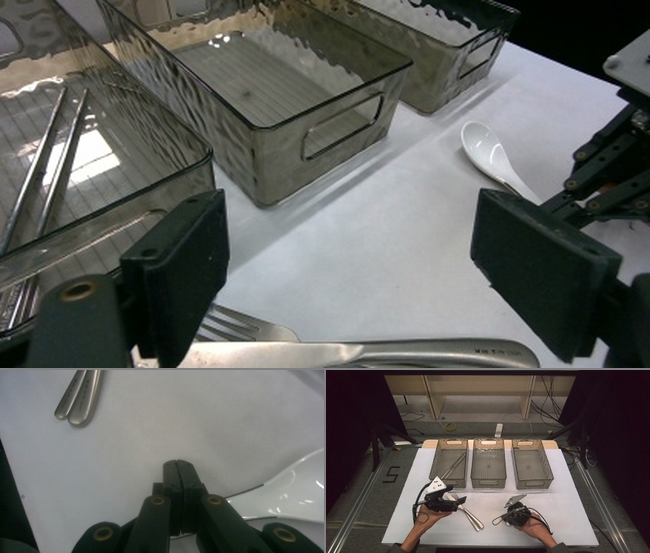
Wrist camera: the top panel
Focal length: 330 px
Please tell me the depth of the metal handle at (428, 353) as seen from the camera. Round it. 0.19 m
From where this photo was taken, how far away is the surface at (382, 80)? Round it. 0.24 m
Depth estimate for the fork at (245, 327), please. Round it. 0.19 m
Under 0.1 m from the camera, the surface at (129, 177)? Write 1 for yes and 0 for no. 0
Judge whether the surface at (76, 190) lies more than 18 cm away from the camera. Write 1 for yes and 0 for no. 1
